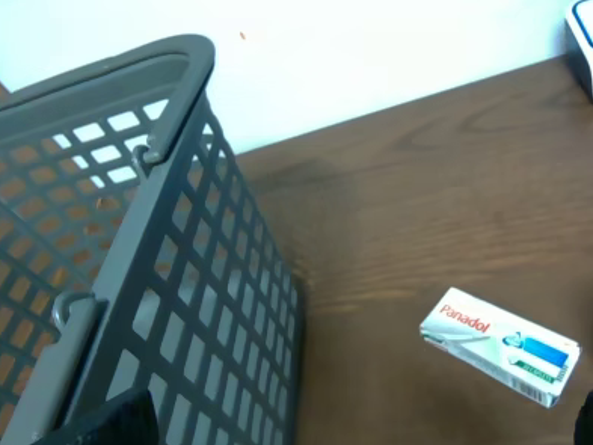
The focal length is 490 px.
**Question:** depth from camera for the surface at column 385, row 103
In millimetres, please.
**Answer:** 715 mm.

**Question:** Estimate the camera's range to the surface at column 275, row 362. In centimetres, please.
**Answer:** 38.9 cm.

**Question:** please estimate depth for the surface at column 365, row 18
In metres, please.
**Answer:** 0.634 m.

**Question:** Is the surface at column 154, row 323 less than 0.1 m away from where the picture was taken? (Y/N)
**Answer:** N.

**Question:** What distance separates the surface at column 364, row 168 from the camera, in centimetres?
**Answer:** 63.9 cm.

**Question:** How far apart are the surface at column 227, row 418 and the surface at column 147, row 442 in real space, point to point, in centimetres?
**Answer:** 21.8 cm.

